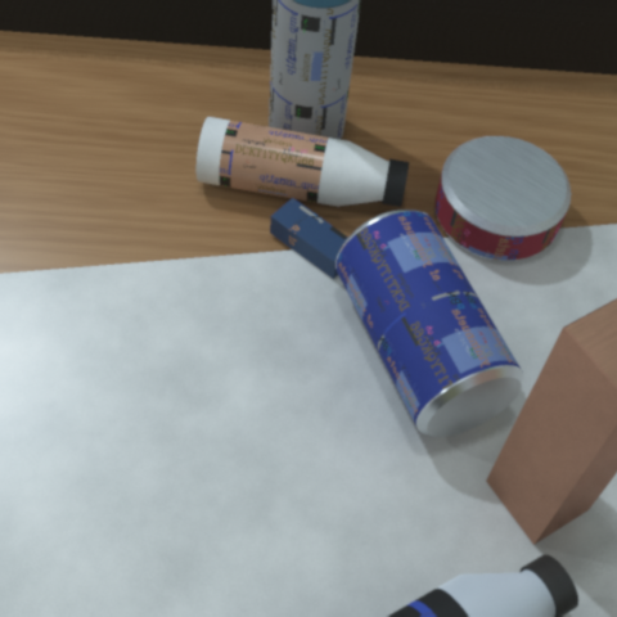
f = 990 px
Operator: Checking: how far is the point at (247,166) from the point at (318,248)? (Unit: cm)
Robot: ~7 centimeters
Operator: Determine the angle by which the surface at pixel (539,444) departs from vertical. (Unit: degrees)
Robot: ~0 degrees
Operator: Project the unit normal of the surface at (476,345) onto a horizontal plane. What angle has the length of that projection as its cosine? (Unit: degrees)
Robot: ~82 degrees
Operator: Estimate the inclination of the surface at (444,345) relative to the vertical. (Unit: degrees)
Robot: ~70 degrees
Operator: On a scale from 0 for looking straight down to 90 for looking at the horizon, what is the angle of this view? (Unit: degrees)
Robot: ~34 degrees
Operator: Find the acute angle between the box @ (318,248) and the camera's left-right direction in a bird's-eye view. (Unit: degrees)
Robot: ~41 degrees
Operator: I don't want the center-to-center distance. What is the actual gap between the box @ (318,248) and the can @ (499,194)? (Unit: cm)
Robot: ~6 centimeters
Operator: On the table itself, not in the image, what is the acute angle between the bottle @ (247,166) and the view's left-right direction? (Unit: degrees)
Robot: ~10 degrees
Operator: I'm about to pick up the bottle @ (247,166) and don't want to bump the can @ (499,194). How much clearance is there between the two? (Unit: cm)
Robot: ~2 centimeters
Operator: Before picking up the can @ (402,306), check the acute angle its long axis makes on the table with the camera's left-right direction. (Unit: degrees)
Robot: ~68 degrees
